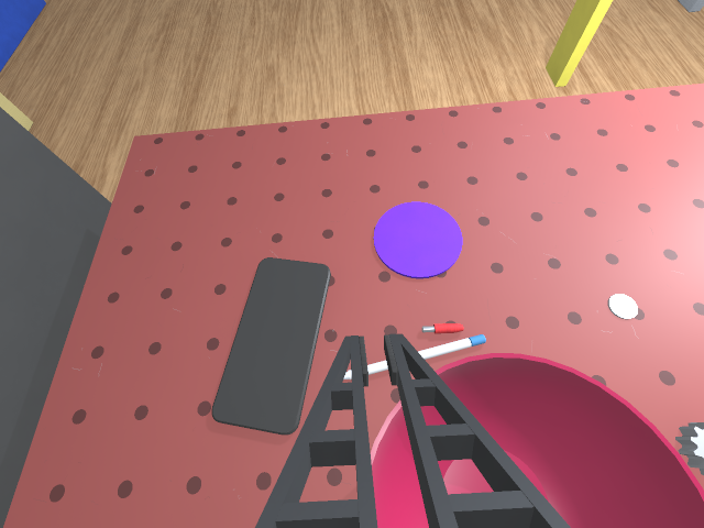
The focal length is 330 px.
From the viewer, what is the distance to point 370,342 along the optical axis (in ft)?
0.987

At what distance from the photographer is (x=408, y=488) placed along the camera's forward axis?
0.236 m

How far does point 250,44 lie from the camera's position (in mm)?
1598

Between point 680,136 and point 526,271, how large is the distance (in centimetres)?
26.8

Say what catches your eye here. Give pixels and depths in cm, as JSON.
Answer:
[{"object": "coaster", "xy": [417, 240], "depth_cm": 34.1}, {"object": "bowl", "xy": [551, 446], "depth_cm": 24.5}, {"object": "coin", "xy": [623, 306], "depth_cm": 29.9}, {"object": "pen", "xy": [429, 353], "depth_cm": 28.6}, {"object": "phone", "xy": [274, 348], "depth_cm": 29.6}, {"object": "plug", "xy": [443, 328], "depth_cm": 29.4}]

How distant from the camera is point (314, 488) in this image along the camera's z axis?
254 millimetres

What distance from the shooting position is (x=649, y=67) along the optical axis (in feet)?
4.418

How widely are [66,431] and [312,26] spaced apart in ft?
6.158

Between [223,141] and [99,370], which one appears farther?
[223,141]

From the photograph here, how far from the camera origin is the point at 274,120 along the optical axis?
1.347 m

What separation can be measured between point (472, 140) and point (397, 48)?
4.530 ft

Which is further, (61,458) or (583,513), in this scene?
(61,458)

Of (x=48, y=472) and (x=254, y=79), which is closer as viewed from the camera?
(x=48, y=472)

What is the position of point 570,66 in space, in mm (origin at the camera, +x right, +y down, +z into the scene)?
(822, -743, 1252)

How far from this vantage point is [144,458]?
10.65 inches

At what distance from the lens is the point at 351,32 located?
1.590 metres

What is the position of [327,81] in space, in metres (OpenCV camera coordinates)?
(-0.107, -0.785, 1.435)

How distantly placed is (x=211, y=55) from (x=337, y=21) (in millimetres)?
630
